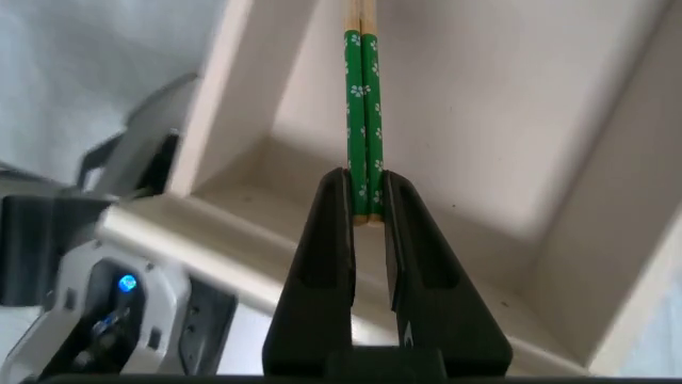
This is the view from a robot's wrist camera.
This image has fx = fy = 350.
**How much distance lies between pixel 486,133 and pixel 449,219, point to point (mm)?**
98

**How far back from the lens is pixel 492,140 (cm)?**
36.0

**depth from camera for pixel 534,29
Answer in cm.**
33.8

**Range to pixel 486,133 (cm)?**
36.0

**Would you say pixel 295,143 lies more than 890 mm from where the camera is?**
nope

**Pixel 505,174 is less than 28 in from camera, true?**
yep

